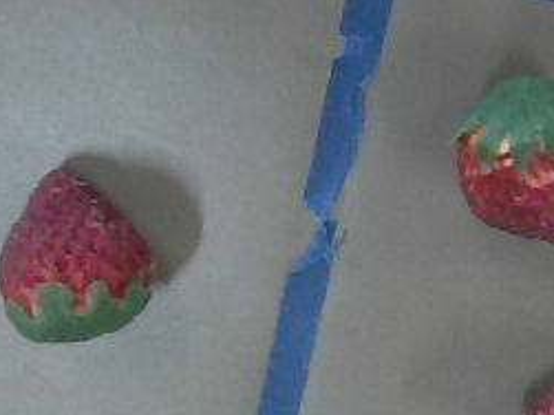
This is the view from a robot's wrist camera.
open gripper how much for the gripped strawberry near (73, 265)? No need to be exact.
3 centimeters
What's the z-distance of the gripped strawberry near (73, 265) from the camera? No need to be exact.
21 centimeters
